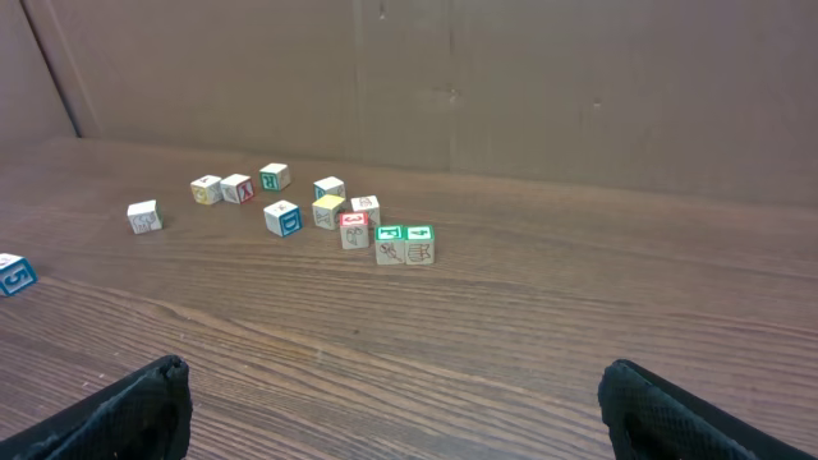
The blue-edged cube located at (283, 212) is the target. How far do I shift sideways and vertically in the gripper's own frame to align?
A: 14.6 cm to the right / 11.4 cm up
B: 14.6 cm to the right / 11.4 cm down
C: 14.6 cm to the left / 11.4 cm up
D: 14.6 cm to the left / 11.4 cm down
D
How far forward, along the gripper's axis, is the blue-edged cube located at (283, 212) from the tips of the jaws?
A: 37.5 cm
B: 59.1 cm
A
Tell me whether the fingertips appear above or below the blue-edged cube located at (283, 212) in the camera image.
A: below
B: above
A
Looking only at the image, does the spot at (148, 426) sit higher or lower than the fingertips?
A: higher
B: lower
B
